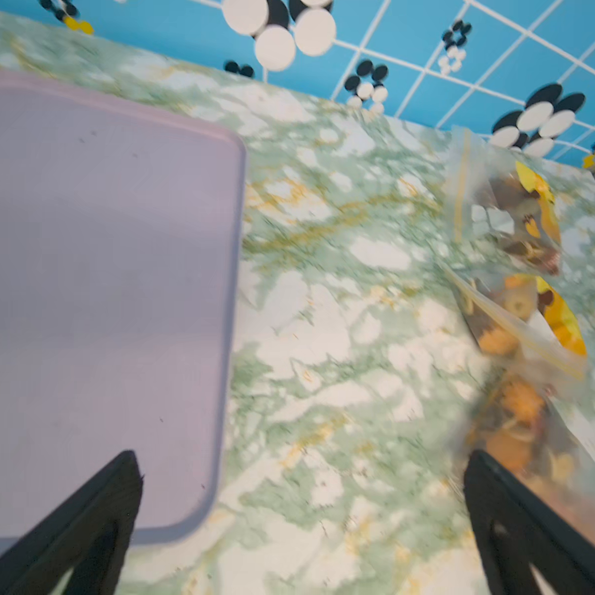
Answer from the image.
With respect to the gripper tips, the lateral displacement of the ziploc bag @ x=496, y=313 is 0.218 m right.
The remaining forward travel before the fingers are even with the ziploc bag @ x=496, y=313 is 0.245 m.
